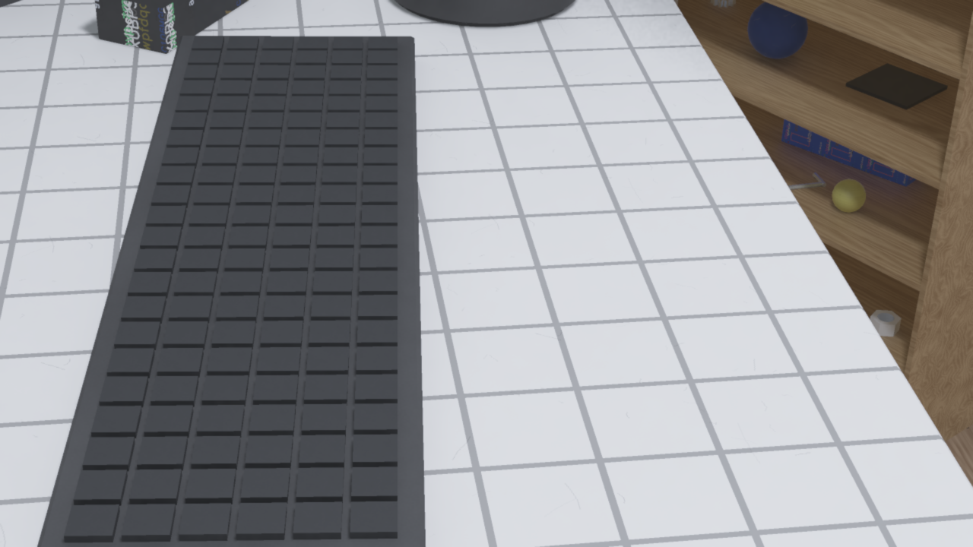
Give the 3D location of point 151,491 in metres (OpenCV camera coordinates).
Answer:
(-0.116, 0.075, 0.568)

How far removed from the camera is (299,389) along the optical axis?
0.63 m

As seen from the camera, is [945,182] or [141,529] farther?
[945,182]

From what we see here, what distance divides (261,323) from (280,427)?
0.246 feet

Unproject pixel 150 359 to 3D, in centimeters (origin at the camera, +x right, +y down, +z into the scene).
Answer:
(-13.0, 3.3, 63.6)

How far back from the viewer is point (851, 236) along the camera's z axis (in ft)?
6.35

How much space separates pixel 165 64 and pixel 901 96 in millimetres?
1244

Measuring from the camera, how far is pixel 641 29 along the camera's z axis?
38.02 inches

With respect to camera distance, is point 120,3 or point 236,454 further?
point 120,3

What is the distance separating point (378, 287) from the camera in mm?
685

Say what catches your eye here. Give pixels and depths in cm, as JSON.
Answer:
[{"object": "keyboard", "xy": [261, 312], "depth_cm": 67.2}]

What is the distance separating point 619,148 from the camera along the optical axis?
0.83 metres

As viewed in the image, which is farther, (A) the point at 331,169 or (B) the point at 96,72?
(B) the point at 96,72

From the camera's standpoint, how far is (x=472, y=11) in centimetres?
95.4

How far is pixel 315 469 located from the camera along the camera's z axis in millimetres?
581

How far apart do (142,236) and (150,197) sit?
1.59 inches

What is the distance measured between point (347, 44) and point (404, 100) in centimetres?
7.1

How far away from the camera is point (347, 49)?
89.2 centimetres
